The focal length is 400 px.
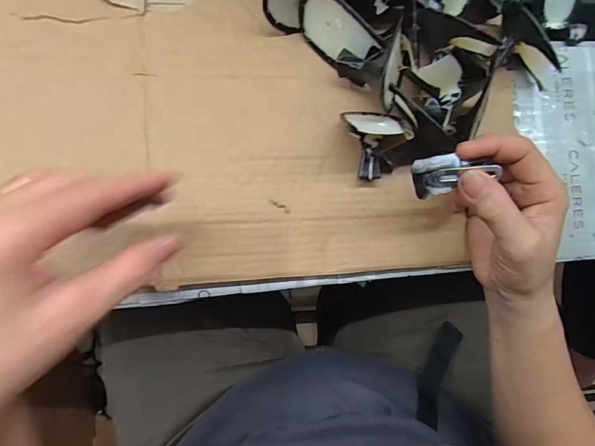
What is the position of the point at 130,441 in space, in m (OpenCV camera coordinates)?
(-0.167, 0.224, 0.413)

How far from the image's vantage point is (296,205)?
0.32m

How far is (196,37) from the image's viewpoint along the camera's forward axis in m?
0.33

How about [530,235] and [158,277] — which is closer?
[530,235]

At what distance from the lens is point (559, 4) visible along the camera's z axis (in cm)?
36.5

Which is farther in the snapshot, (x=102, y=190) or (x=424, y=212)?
(x=424, y=212)

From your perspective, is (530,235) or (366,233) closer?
(530,235)

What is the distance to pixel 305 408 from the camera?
1.053 feet

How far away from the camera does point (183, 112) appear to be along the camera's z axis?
1.062ft

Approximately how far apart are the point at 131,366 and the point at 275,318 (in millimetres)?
447

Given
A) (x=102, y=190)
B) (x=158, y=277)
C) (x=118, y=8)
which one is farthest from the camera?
(x=118, y=8)

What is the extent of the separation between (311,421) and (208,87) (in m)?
0.27

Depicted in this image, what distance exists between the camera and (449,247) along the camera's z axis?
0.31 metres

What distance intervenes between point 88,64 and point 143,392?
300mm

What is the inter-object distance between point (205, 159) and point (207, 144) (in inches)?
0.47

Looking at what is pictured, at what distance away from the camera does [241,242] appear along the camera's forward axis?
0.31 meters

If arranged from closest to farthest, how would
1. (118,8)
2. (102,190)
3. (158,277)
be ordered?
(102,190), (158,277), (118,8)

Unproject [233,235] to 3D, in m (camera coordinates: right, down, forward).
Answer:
(-0.046, 0.011, 0.311)

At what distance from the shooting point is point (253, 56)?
0.33 meters

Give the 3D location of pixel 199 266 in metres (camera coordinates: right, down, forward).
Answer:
(-0.070, 0.033, 0.306)

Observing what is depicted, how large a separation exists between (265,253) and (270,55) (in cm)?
15.6

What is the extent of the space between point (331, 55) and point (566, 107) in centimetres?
21.5

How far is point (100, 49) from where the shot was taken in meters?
0.33
